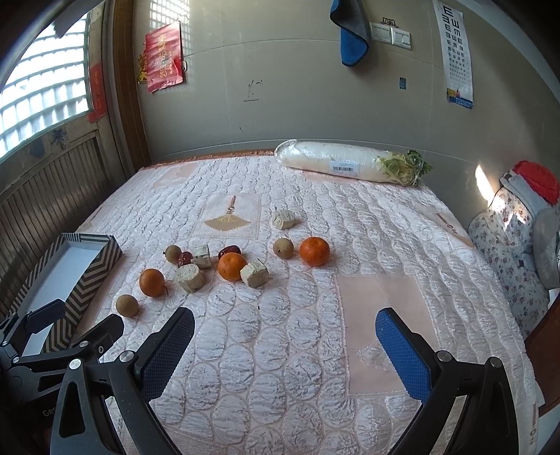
Measured from the camera, the orange at (314, 250) is 24 centimeters away.
The estimated distance from the orange at (314, 250) to the tan fruit at (127, 305) is 22 centimeters.
The scene depth at the tan fruit at (127, 305) is 19 centimeters.
